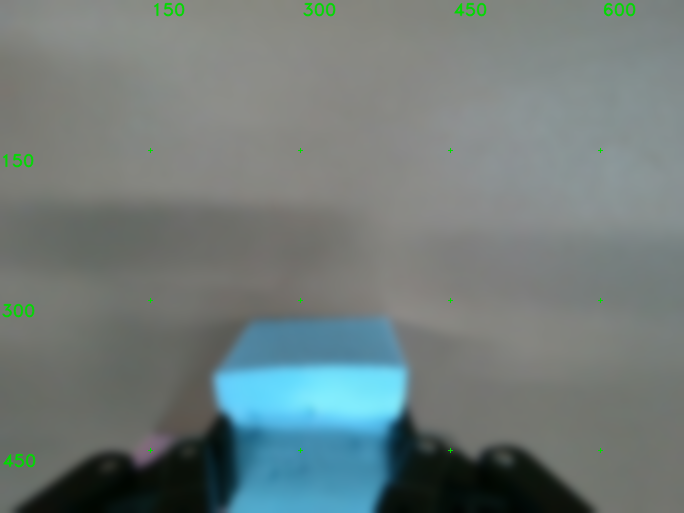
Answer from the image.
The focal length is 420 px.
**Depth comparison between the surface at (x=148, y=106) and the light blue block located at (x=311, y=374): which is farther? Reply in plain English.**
As for the surface at (x=148, y=106) and the light blue block located at (x=311, y=374), the farther away is the surface at (x=148, y=106).

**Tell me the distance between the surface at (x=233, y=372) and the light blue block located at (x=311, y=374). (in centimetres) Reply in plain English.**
The distance from the surface at (x=233, y=372) to the light blue block located at (x=311, y=374) is 2.3 cm.

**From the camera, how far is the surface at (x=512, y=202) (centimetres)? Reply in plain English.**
From the viewpoint of this photo, the surface at (x=512, y=202) is 17.3 cm away.

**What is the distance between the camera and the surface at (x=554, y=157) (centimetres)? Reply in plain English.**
The surface at (x=554, y=157) appears at a camera distance of 16.9 cm.

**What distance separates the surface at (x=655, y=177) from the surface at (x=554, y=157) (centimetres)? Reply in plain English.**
The distance separating the surface at (x=655, y=177) and the surface at (x=554, y=157) is roughly 4.2 cm.

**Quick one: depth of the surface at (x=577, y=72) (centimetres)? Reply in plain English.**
From the lens, the surface at (x=577, y=72) is about 16.3 cm away.

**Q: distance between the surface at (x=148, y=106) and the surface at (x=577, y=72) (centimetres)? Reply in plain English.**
As the crow flies, the surface at (x=148, y=106) to the surface at (x=577, y=72) is 17.7 cm.

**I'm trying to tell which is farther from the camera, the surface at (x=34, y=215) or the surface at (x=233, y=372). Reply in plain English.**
From the camera's viewpoint, the farther of the surface at (x=34, y=215) and the surface at (x=233, y=372) is the surface at (x=34, y=215).

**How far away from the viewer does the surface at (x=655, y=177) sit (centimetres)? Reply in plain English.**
The range from the camera to the surface at (x=655, y=177) is 16.8 cm.

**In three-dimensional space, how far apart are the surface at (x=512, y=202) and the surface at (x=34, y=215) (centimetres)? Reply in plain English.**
Measured point to point, the surface at (x=512, y=202) and the surface at (x=34, y=215) are 21.0 cm apart.

